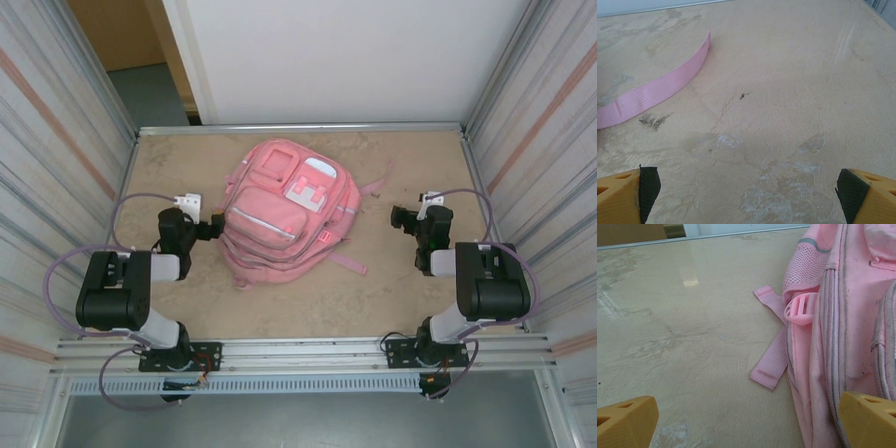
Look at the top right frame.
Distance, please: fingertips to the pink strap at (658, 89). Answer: 0.164m
